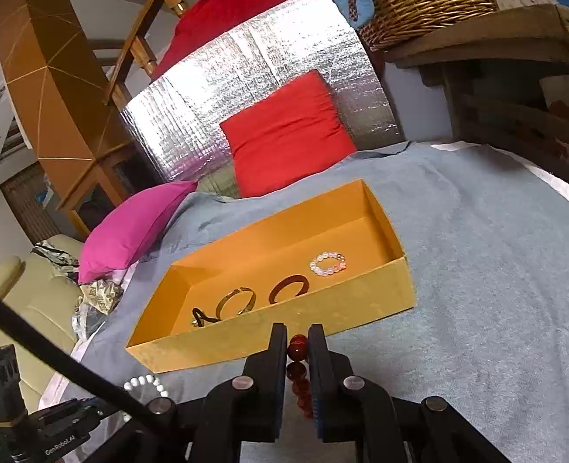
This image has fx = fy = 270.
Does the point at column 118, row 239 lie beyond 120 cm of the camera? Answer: No.
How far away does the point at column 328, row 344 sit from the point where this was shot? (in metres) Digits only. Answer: 0.239
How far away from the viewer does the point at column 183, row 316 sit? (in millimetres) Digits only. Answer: 413
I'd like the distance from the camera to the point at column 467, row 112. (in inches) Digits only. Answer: 29.0
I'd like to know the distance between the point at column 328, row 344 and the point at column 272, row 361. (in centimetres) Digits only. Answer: 16.9
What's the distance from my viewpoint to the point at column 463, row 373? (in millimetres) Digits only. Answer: 148
